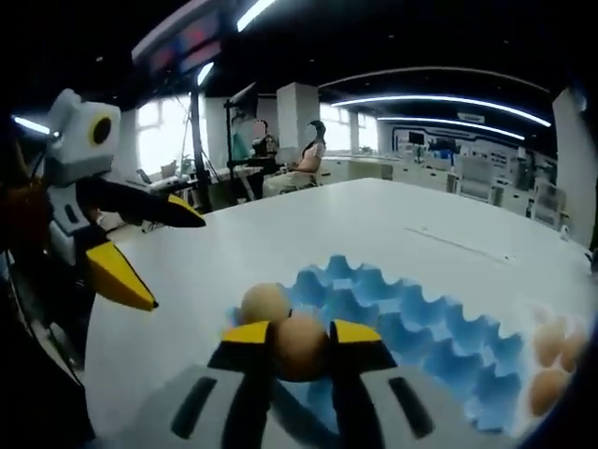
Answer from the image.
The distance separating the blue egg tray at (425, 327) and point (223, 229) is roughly 16 inches.
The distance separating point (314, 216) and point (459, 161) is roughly 89 inches.
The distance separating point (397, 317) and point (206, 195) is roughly 30 inches.
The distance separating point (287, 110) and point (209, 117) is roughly 72 inches.
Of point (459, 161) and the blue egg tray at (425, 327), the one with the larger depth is point (459, 161).
